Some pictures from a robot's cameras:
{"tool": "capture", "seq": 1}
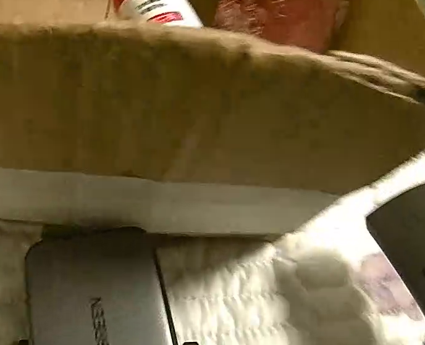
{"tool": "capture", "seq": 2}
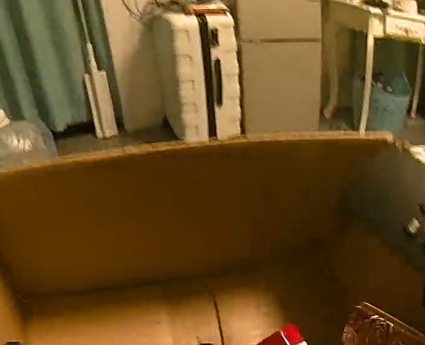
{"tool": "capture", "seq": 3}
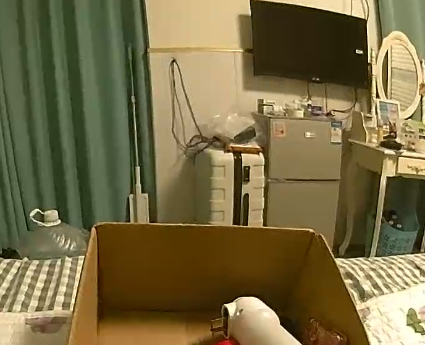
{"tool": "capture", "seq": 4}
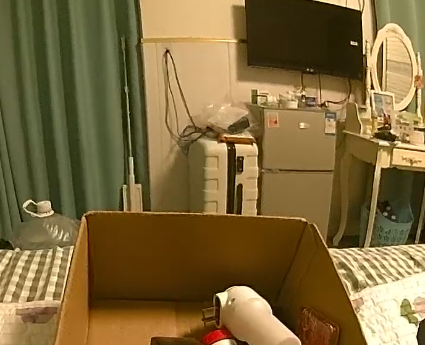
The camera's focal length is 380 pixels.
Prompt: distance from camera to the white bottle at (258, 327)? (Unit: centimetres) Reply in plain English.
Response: 29.7cm, roughly.

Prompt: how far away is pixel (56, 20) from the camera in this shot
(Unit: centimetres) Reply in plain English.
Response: Looks like 194.0cm.

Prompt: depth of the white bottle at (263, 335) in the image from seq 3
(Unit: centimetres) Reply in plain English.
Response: Its depth is about 30.1cm.

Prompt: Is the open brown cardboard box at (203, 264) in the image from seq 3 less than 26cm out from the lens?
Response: nope

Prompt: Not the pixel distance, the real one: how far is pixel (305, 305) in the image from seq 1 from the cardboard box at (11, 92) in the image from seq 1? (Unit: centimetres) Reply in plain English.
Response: About 13.4cm, straight-line.

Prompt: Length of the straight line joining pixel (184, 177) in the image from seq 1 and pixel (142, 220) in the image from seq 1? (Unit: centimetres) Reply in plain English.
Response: roughly 3.1cm

